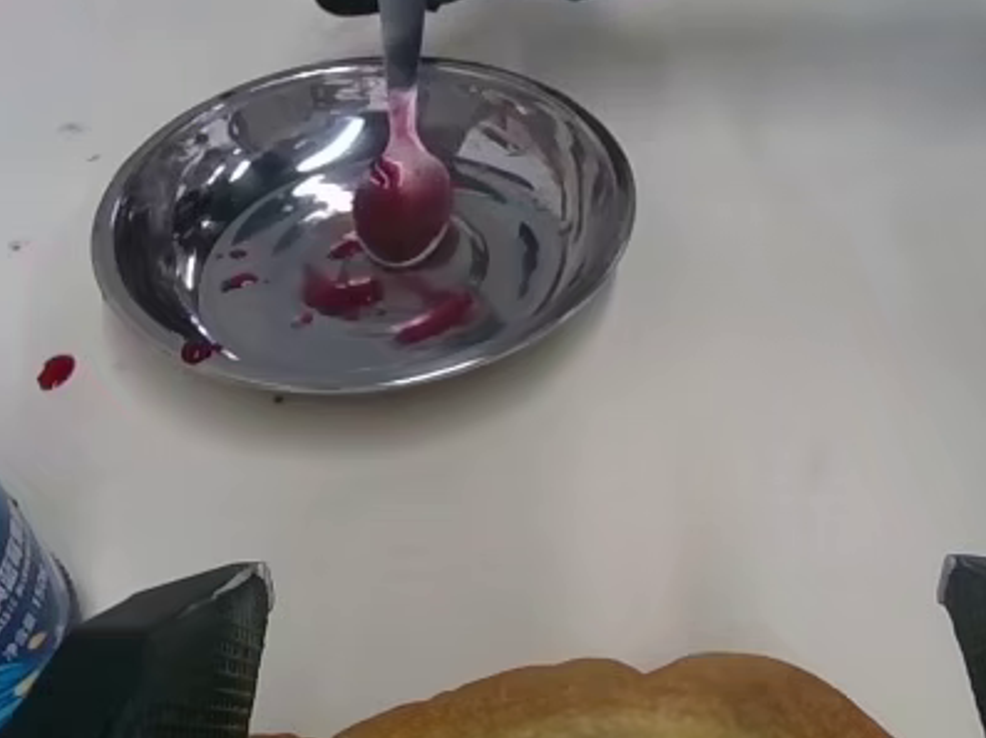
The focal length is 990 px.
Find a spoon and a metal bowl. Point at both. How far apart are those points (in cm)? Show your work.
Spoon: pixel (406, 200), depth ≈ 27.0 cm
Metal bowl: pixel (227, 207), depth ≈ 28.6 cm
Gap across the image ≈ 5.4 cm
Depth gap = 28.6 − 27.0 = 1.6 cm
Straight-line distance = √(gap across the image² + depth gap²) = √(5.4² + 1.6²) = 5.6 cm
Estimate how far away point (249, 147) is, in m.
0.291
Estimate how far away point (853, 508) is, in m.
0.221
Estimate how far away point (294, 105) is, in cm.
29.4
